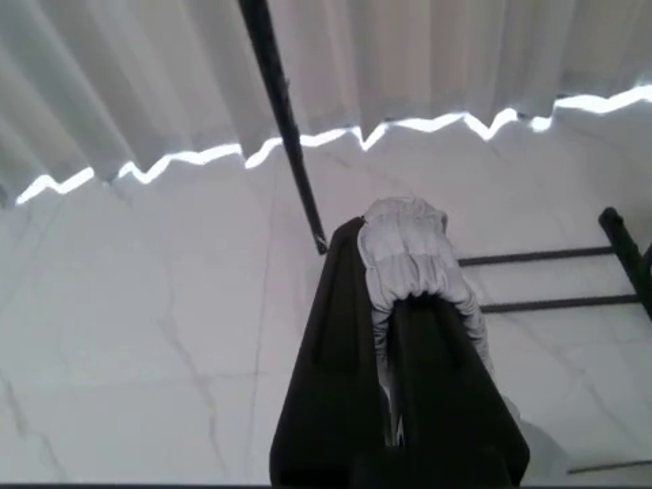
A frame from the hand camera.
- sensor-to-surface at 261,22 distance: 2.0 ft
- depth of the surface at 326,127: 4.9 ft
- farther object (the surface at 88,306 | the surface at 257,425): The surface at 88,306
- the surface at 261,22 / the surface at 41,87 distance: 3.5 ft
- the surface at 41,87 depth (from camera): 4.3 ft
